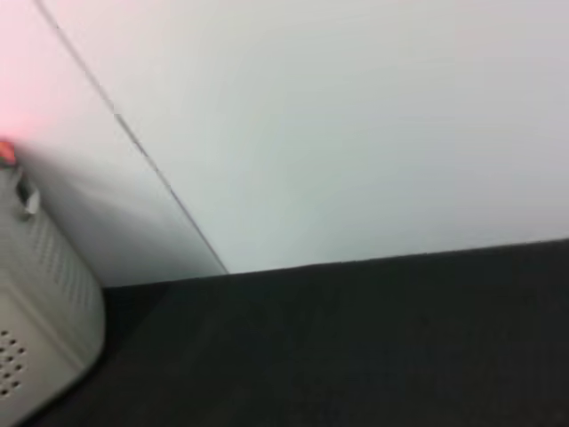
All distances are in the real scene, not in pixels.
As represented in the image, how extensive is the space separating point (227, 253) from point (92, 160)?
0.532 feet

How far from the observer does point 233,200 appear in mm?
514

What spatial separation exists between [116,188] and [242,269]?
0.503ft

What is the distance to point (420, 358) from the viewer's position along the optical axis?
343mm

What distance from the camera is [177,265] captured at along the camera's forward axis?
0.593 meters

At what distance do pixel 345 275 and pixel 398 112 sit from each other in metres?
0.140

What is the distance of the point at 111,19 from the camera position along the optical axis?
43.5cm

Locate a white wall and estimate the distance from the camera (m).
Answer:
(356,116), 0.422 m

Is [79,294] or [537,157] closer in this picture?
[537,157]

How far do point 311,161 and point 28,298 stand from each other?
0.248 m

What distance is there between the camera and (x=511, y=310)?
1.147ft

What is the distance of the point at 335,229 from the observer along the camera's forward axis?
49.7 centimetres

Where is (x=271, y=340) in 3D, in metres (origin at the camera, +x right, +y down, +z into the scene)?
(-0.014, 0.097, 0.419)

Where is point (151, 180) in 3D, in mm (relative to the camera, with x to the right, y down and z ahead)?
(-136, -34, 529)

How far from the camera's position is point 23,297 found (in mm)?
412

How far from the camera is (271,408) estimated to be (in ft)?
1.175

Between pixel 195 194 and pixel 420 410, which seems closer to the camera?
pixel 420 410

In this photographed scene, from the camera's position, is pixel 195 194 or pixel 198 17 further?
pixel 195 194
